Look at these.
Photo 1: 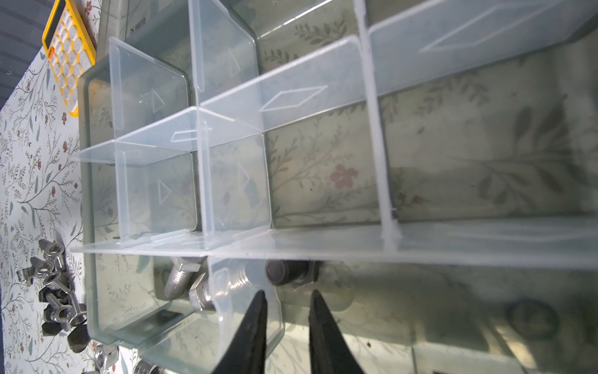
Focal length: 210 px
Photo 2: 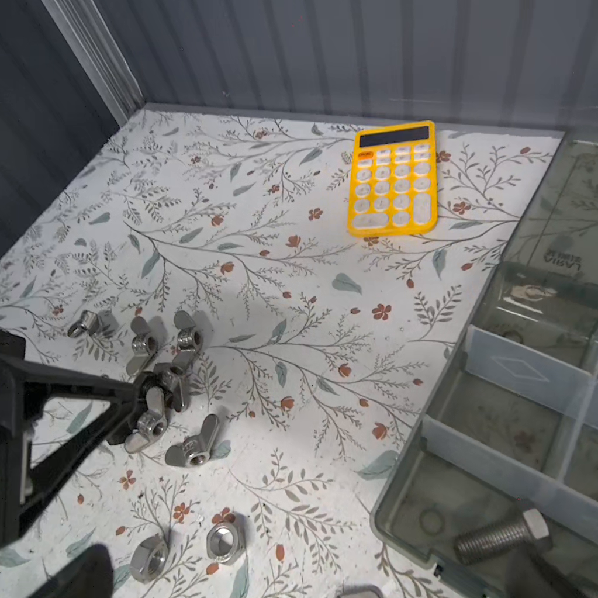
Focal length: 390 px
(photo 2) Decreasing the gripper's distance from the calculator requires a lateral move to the right.
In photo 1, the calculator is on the left.
